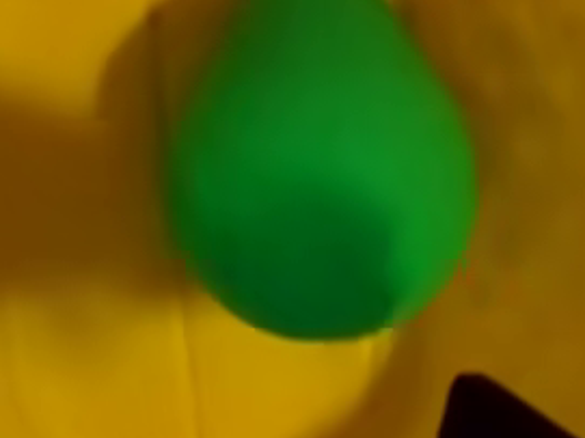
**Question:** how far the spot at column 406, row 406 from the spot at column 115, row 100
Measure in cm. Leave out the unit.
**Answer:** 11.4

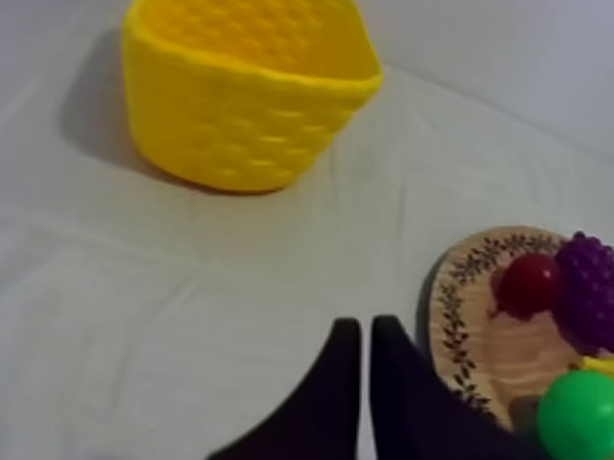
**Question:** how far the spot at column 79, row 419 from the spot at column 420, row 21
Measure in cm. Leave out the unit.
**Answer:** 63.3

